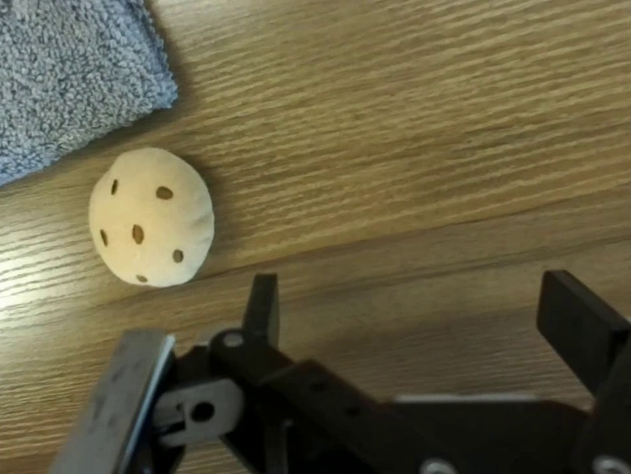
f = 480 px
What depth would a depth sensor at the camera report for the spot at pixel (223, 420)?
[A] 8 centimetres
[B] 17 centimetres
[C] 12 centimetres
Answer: C
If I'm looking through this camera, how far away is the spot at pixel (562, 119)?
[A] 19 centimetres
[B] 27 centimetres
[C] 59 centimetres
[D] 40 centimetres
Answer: A
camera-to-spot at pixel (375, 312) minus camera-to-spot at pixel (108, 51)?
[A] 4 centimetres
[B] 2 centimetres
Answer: A
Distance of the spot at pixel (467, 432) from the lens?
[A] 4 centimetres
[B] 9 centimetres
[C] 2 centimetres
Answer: B
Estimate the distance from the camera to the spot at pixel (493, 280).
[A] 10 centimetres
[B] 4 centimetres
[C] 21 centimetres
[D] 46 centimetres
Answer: C
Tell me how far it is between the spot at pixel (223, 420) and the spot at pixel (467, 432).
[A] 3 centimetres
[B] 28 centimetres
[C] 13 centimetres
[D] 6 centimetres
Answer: D
